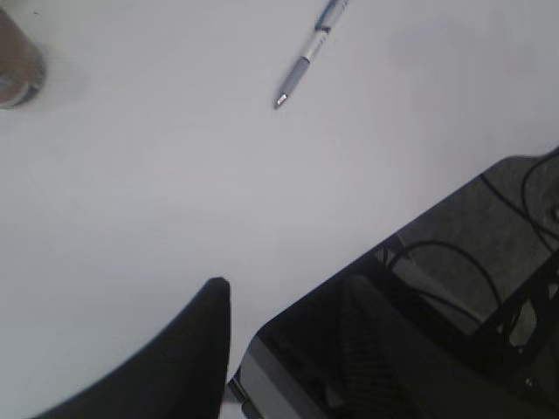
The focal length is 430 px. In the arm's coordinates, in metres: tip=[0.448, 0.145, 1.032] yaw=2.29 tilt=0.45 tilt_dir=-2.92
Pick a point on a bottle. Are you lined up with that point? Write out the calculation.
Bottle: pixel (22, 70)
Going straight down, the gripper lands at: (217, 237)
Gap right in the image ≈ -0.148 m
Gap up in the image ≈ 0.130 m
Image right, in the arm's axes = (cos(yaw), sin(yaw)) = (cos(2.29), sin(2.29)) = (-0.659, 0.752)
Image up, in the arm's axes = (-sin(yaw), cos(yaw)) = (-0.752, -0.659)
Move = gap right × image right + gap up × image up = -0.148 × (-0.659, 0.752) + 0.130 × (-0.752, -0.659) = (0.000, -0.197) m
Goal = tip + move = (0.448, 0.145) + (0.000, -0.197) = (0.448, -0.052) m
Length of the move = √(0.000² + (-0.197)²) = 0.197 m
Lined up (within 0.02 m)? 0.197 ≥ 0.02, so no
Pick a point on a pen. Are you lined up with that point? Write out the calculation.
Pen: pixel (323, 32)
Going straight down, the gripper lands at: (217, 237)
Gap right in the image ≈ 0.100 m
Gap up in the image ≈ 0.194 m
Image right, in the arm's axes = (cos(yaw), sin(yaw)) = (cos(2.29), sin(2.29)) = (-0.659, 0.752)
Image up, in the arm's axes = (-sin(yaw), cos(yaw)) = (-0.752, -0.659)
Move = gap right × image right + gap up × image up = 0.100 × (-0.659, 0.752) + 0.194 × (-0.752, -0.659) = (-0.212, -0.053) m
Goal = tip + move = (0.448, 0.145) + (-0.212, -0.053) = (0.236, 0.092) m
Length of the move = √((-0.212)² + (-0.053)²) = 0.219 m
Lined up (within 0.02 m)? 0.219 ≥ 0.02, so no
